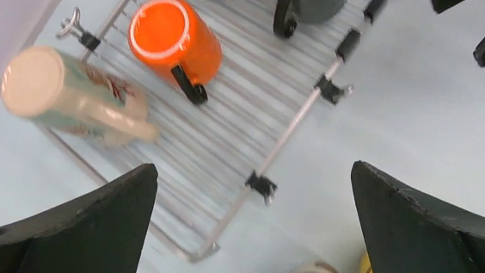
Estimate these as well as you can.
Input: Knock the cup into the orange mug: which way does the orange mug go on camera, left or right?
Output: Right.
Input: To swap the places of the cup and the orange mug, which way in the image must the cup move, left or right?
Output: Right.
